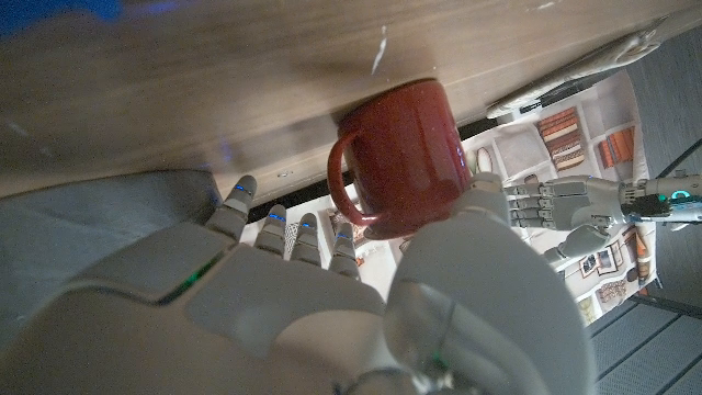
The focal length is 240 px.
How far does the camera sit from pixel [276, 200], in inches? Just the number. 28.8
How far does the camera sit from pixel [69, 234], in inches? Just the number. 4.0
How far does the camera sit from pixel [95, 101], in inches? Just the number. 2.5
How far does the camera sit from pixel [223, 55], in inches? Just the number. 2.5
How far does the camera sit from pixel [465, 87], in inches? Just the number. 8.9
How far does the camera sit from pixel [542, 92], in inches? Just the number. 15.9
